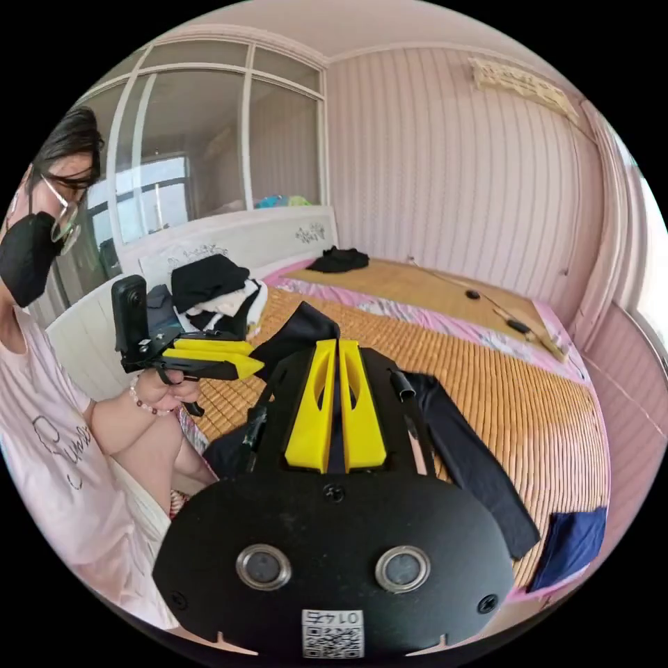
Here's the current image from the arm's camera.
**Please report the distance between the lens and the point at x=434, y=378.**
52.3 cm

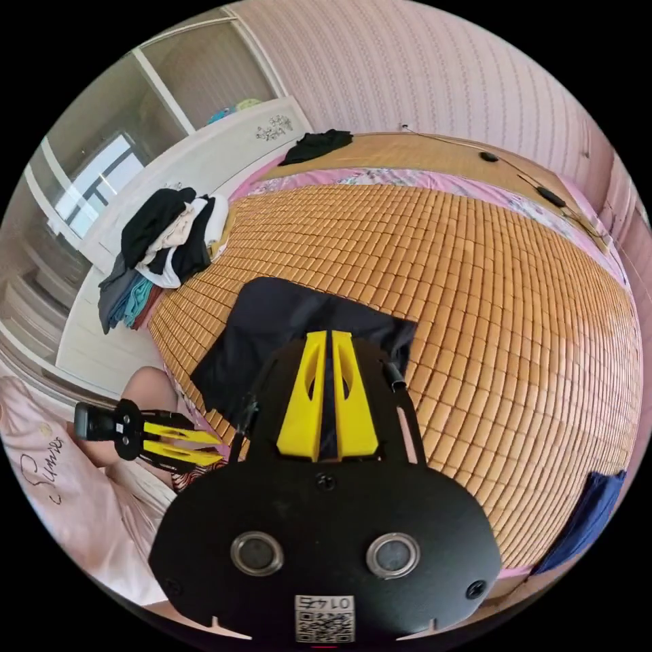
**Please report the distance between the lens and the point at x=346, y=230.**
42.4 cm

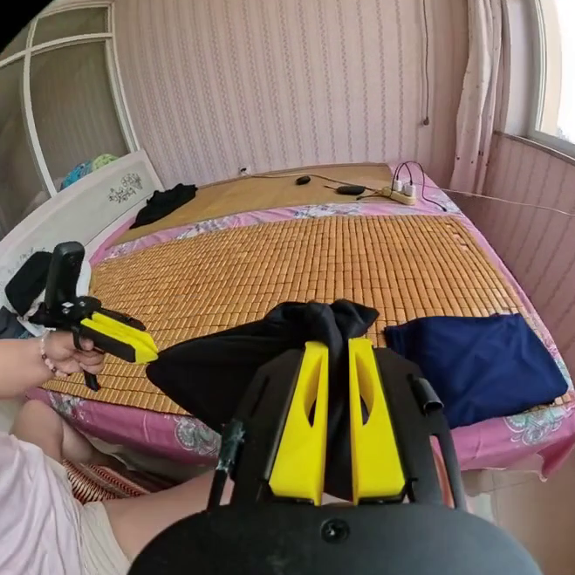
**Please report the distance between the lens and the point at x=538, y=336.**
34.4 cm

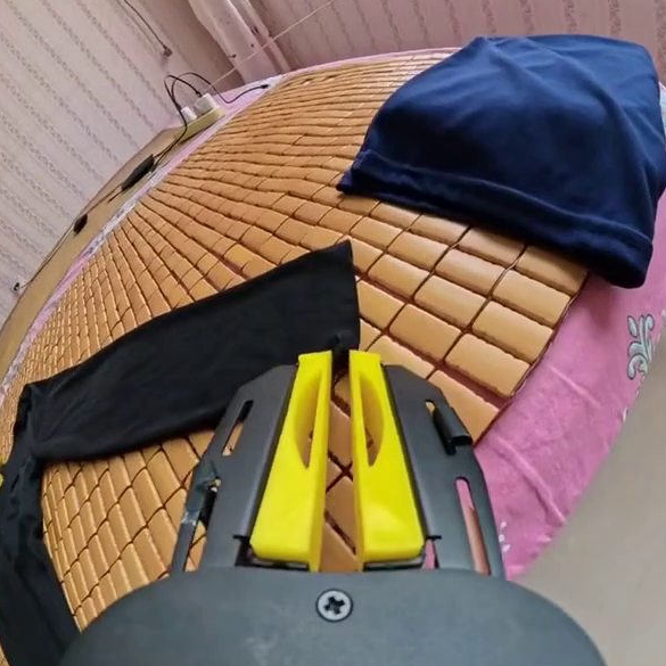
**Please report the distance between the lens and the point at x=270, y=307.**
20.3 cm

